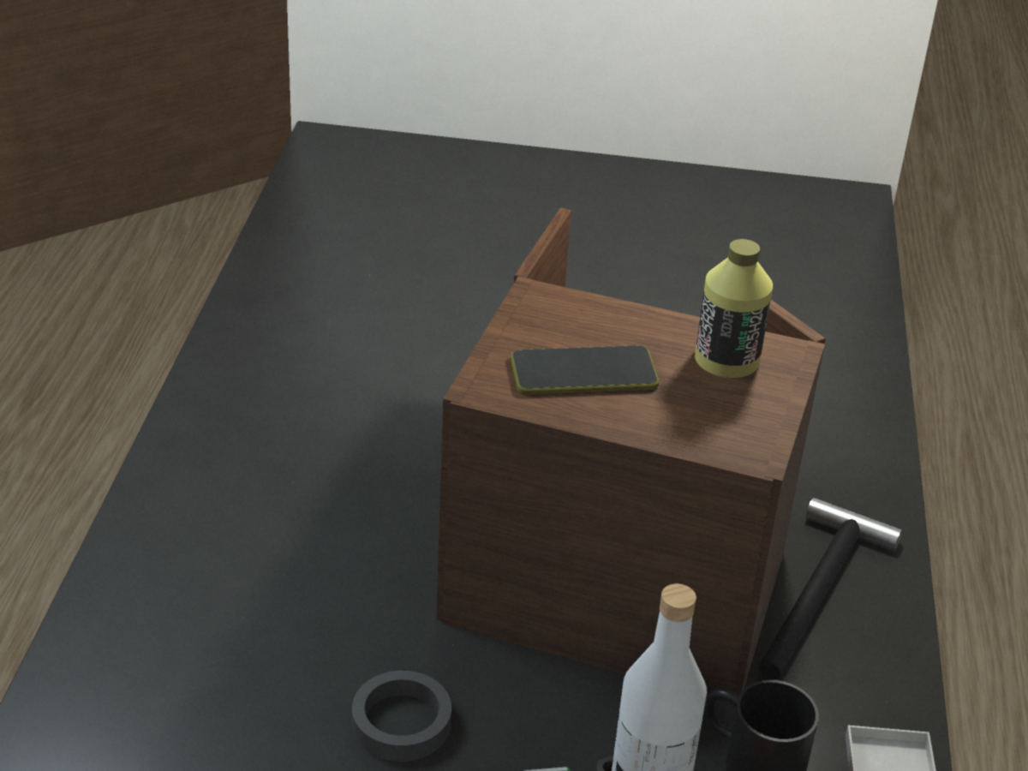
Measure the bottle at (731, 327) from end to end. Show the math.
Physical span ≈ 14.5 cm
Edge pixels: (723, 376), (746, 239)
Span in the image = √((746 - 723)² + (376 - 239)²) = 139 px
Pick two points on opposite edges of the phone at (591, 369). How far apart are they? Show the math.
Physical span ≈ 14.5 cm
Edge pixels: (513, 372), (654, 367)
Span in the image = √((654 - 513)² + (372 - 367)²) = 141 px
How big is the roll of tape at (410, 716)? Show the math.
Physical span ≈ 10.0 cm
Edge pixels: (352, 716), (451, 716)
Span in the image = 451 - 352 = 99 px
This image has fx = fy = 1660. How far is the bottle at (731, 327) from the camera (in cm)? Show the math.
Depth = focal length × physical span / span in the image = 1660 × 14.5 / 139 = 173.2 cm
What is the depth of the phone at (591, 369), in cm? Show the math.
Depth = focal length × physical span / span in the image = 1660 × 14.5 / 141 = 170.7 cm
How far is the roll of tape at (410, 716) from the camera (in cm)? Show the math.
Depth = focal length × physical span / span in the image = 1660 × 10.0 / 99 = 167.7 cm
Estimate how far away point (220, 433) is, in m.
2.067
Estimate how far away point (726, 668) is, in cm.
172.4
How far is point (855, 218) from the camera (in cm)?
257.1
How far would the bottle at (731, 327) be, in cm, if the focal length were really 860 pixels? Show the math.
Depth = focal length × physical span / span in the image = 860 × 14.5 / 139 = 89.7 cm
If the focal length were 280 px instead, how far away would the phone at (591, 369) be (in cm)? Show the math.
Depth = focal length × physical span / span in the image = 280 × 14.5 / 141 = 28.8 cm
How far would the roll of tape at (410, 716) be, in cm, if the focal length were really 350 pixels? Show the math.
Depth = focal length × physical span / span in the image = 350 × 10.0 / 99 = 35.4 cm
